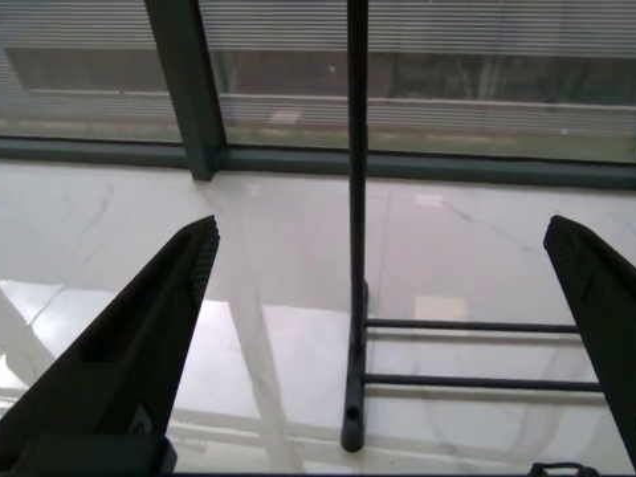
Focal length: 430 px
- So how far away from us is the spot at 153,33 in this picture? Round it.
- 1.4 m
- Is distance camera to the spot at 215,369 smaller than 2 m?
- Yes
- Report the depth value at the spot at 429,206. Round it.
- 1.3 m
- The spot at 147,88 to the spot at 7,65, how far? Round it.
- 0.5 m
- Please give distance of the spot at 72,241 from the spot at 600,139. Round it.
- 1.6 m
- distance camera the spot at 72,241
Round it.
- 1.3 m
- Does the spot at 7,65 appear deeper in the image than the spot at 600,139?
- Yes
